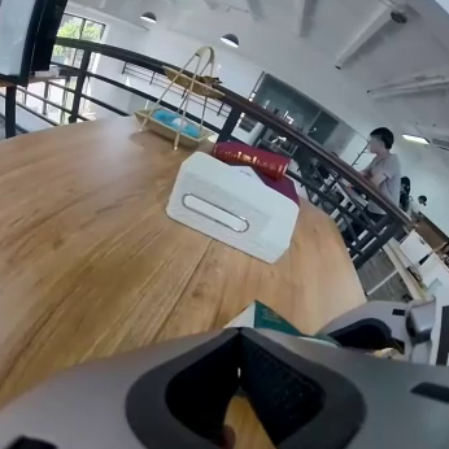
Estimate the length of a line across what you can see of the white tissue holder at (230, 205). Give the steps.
Real span ≈ 24.1 cm
Opposite edges: (176, 178), (292, 231)
Span in the image = √((292 − 176)² + (231 − 178)²) = 128 px
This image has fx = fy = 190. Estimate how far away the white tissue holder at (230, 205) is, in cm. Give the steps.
Depth = focal length × real span ÷ span in the image = 190 × 24.1 ÷ 128 = 35.8 cm
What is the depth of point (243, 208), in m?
0.34
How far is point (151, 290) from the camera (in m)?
0.24
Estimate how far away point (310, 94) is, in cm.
464.3
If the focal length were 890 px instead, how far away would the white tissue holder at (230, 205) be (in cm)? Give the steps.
Depth = focal length × real span ÷ span in the image = 890 × 24.1 ÷ 128 = 167.6 cm
